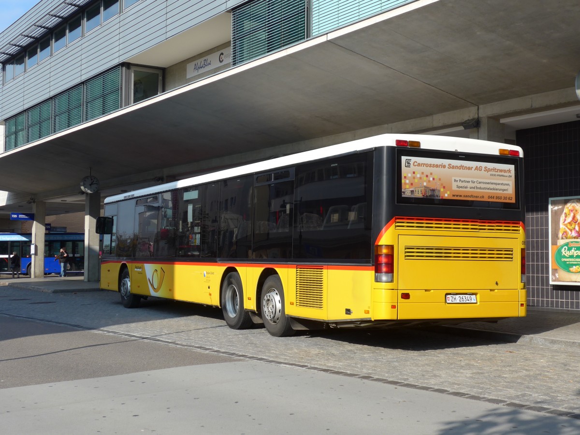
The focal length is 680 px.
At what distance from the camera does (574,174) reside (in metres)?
15.7

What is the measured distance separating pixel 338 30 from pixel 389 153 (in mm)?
4765

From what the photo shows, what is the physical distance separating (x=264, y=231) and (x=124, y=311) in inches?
277

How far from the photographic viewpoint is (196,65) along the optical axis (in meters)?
23.3

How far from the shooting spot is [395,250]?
9336 mm

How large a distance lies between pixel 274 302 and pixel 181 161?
1502 cm

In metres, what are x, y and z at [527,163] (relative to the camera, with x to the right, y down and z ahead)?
(5.83, -1.32, 16.59)

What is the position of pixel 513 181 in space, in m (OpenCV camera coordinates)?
(3.42, -0.55, 10.37)

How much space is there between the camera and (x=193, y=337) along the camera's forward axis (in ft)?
38.5

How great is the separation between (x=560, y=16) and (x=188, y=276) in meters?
8.96

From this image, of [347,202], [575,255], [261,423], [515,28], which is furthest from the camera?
[575,255]

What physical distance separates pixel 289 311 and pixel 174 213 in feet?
18.4

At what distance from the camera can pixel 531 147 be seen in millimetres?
16484

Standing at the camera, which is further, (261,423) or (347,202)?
(347,202)

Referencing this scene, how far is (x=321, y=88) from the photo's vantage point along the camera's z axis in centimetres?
1603

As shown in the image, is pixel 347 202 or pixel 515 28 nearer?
pixel 347 202

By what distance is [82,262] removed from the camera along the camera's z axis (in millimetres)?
47000

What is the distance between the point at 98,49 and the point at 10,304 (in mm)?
11110

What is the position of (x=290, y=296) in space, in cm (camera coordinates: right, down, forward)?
(1, 129, 1106)

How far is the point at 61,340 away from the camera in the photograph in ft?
37.6

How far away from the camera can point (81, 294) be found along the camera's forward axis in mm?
25203

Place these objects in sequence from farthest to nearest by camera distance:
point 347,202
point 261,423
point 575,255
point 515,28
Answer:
point 575,255 > point 515,28 > point 347,202 > point 261,423

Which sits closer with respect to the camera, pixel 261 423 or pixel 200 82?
pixel 261 423
